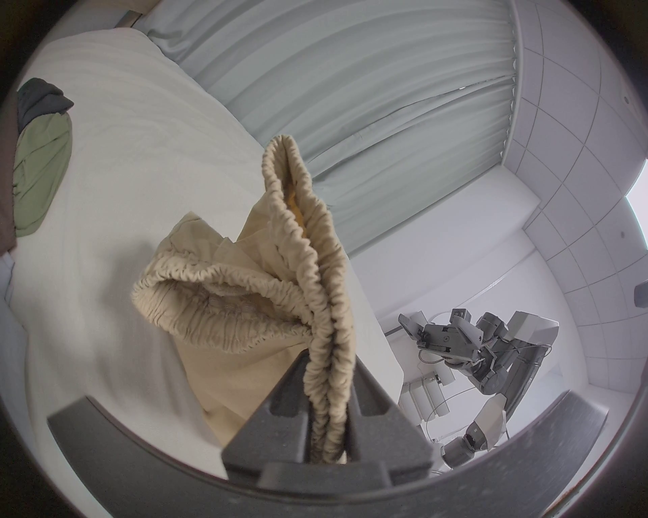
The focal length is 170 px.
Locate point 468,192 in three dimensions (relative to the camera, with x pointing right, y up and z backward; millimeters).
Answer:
(1877, 872, -1771)

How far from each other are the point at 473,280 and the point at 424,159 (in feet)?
6.21

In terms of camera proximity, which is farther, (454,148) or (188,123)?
(454,148)

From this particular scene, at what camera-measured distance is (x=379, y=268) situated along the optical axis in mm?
2107

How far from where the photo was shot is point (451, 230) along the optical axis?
181.9 centimetres

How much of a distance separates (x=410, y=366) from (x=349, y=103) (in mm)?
3021

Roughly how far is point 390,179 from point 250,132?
119.3 centimetres

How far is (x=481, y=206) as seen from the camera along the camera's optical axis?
168.3 centimetres

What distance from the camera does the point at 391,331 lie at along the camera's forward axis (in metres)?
2.27

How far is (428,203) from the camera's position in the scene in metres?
1.85

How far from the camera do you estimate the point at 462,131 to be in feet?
3.65

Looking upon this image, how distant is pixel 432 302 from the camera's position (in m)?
2.21

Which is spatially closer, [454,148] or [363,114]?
[363,114]

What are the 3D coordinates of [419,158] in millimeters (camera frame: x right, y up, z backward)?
(851, 902, -1308)

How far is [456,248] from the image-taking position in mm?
1779

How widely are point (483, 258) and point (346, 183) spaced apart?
2.36 m

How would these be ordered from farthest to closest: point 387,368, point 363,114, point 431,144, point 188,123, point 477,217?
point 477,217 → point 431,144 → point 363,114 → point 387,368 → point 188,123

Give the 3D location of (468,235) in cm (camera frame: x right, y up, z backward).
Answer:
(174.0, 28.8, -172.9)

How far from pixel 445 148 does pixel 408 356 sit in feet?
8.53

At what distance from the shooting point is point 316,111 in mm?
854

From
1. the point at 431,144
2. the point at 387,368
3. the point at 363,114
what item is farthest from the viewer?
the point at 431,144

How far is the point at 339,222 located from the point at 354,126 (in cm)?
89.9

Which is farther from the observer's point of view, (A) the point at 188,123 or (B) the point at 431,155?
(B) the point at 431,155
